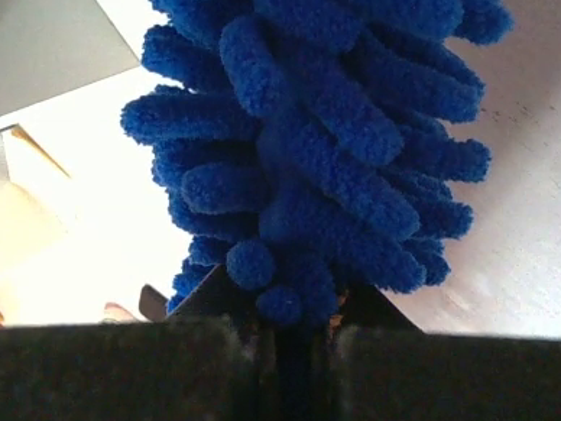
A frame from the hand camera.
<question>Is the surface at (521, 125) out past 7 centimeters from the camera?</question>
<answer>yes</answer>
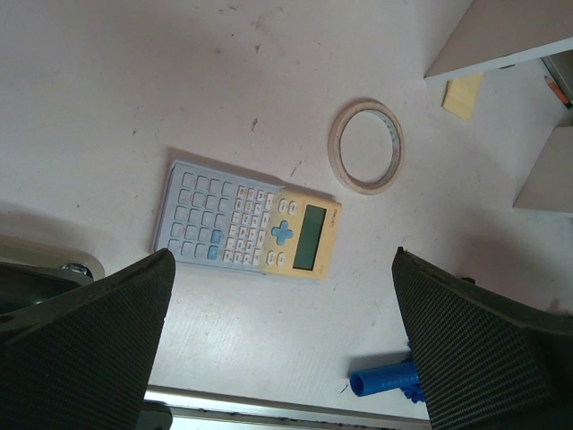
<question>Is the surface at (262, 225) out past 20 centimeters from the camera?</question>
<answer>yes</answer>
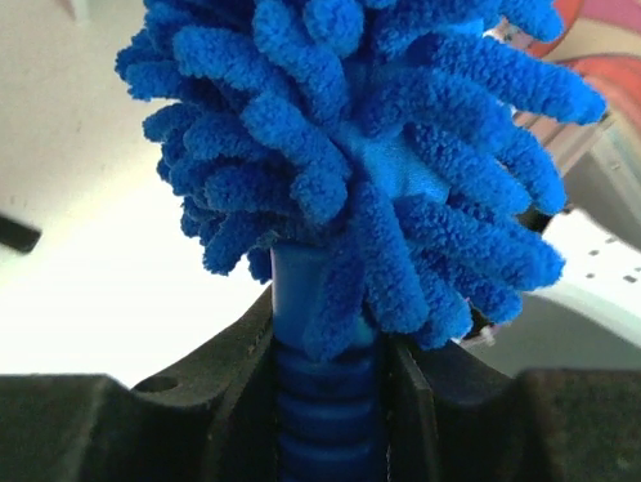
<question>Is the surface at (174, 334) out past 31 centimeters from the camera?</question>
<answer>yes</answer>
